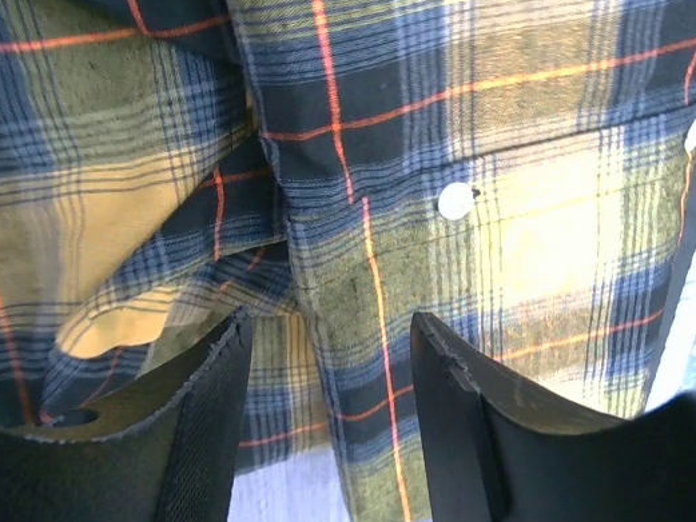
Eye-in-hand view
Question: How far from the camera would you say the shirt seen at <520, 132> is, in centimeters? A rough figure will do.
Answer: Roughly 17 centimeters.

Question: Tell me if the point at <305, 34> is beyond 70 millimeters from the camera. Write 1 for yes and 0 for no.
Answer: 1

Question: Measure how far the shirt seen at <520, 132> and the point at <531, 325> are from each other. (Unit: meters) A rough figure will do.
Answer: About 0.08 meters, straight-line.

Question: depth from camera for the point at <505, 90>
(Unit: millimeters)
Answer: Somewhere near 164 millimeters.

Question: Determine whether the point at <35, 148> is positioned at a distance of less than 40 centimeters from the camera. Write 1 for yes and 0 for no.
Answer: 1

